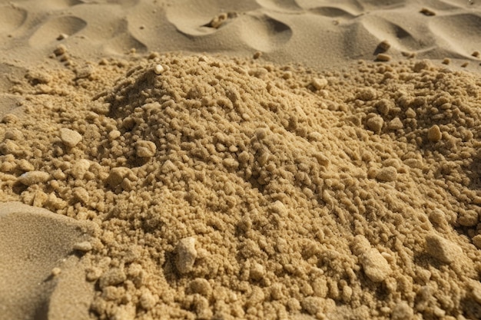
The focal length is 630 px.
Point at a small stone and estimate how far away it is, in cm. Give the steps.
Position in the image: (186, 255)
Opposite edges: (183, 273), (188, 237)
Apparent size = sqrt((188 - 183)**2 + (273 - 237)**2) = 36 px
Physical size ~ 2.8 cm
Distance = focal length * physical size / apparent size = 630 * 2.8 / 36 = 49.0 cm
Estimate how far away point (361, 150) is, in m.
0.583
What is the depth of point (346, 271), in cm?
49.5
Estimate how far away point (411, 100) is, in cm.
61.9
